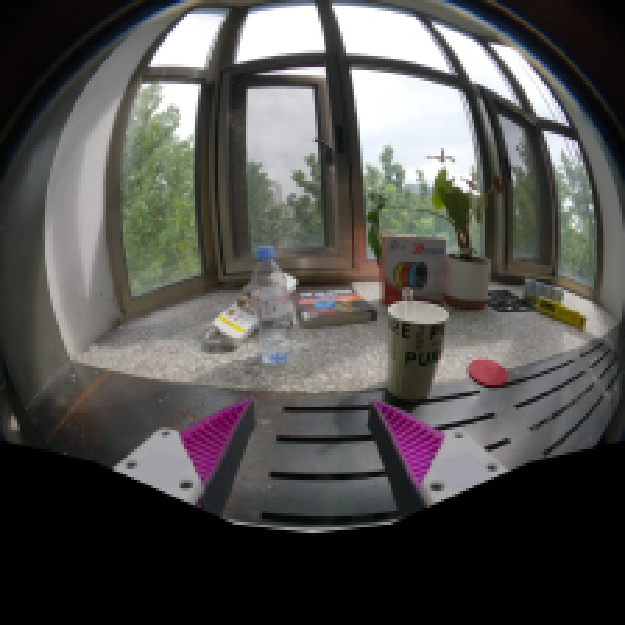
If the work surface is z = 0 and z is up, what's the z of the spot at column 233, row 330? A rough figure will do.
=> It's 39 mm up.
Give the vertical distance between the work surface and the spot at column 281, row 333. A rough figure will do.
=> It's 60 mm up.
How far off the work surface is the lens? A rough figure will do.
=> The camera is at 250 mm.
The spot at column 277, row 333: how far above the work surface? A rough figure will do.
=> It's 63 mm up.
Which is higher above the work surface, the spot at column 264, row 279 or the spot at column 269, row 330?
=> The spot at column 264, row 279 is higher.
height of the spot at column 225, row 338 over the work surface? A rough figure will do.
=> It's 27 mm up.
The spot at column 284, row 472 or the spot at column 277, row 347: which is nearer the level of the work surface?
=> The spot at column 284, row 472 is lower.
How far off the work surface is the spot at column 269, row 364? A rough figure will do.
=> It's 0 mm up.
